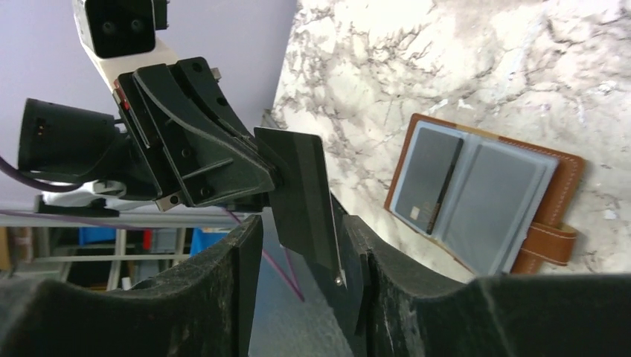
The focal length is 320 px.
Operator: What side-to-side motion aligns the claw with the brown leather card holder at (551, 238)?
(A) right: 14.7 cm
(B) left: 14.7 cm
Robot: (A)
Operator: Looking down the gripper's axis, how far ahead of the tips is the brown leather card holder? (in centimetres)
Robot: 1.3 cm
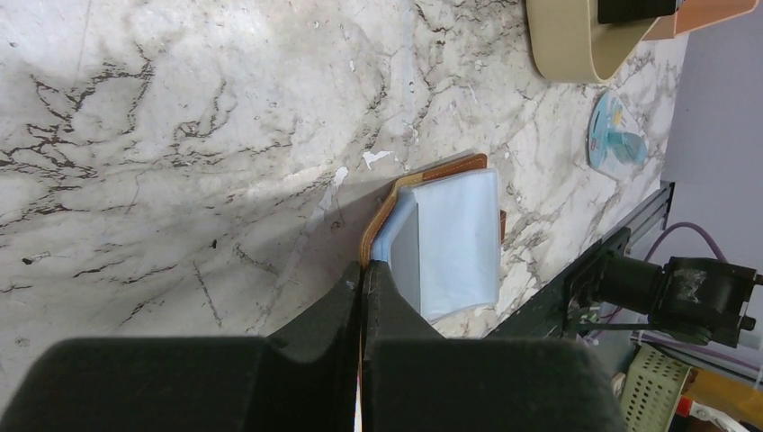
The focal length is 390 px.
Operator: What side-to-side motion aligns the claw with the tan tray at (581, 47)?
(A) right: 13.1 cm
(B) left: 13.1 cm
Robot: (A)
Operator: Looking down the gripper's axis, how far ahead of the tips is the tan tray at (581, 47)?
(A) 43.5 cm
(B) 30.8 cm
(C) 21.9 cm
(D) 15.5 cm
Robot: (D)
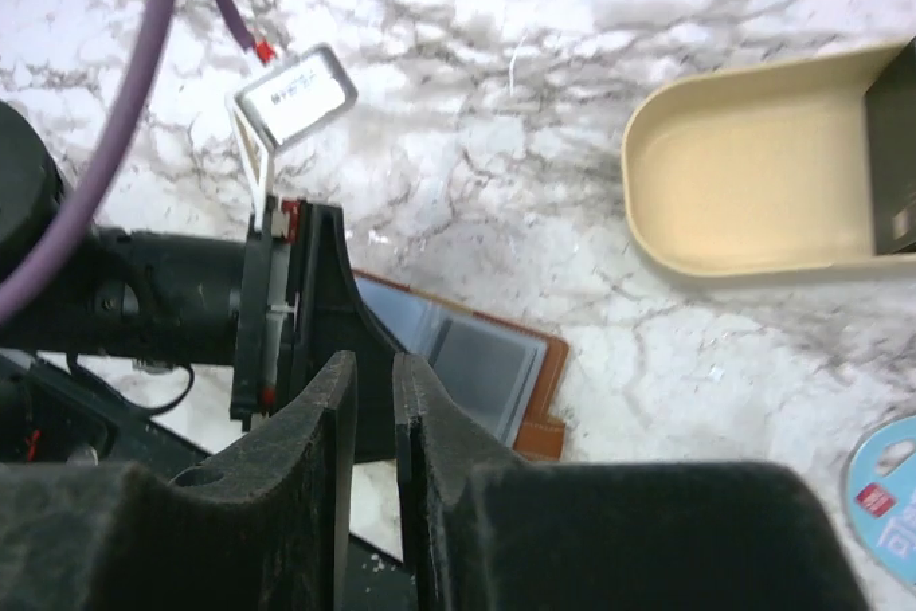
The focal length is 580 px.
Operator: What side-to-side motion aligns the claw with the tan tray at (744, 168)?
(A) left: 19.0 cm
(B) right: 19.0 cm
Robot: (B)
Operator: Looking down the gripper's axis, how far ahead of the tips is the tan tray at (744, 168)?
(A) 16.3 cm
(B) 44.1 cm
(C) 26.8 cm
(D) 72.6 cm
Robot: (A)
